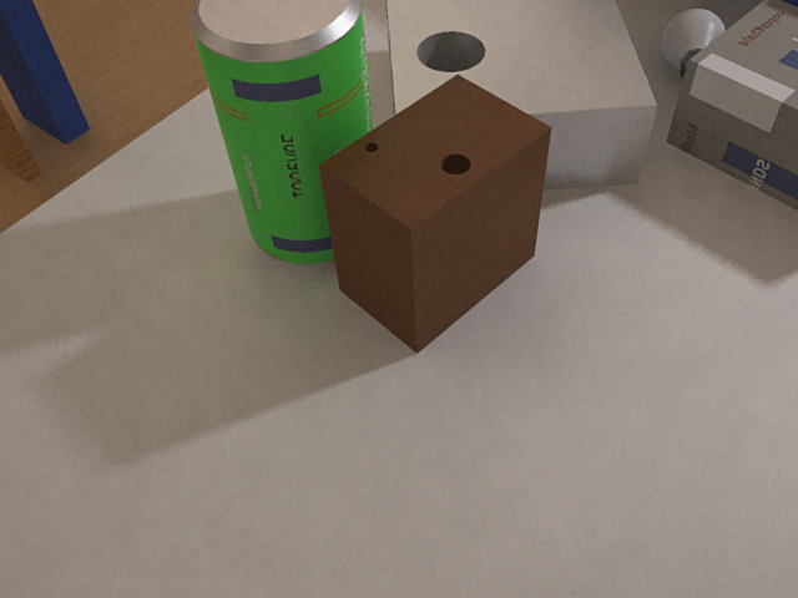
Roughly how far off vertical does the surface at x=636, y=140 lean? Approx. 0°.
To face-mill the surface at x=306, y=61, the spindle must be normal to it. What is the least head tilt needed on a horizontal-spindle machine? Approx. 1°.
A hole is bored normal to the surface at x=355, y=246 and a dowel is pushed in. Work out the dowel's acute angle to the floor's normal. Approx. 90°.
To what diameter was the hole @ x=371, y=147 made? Approx. 0.006 meters.
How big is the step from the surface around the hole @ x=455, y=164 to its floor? Approx. 0.007 meters.
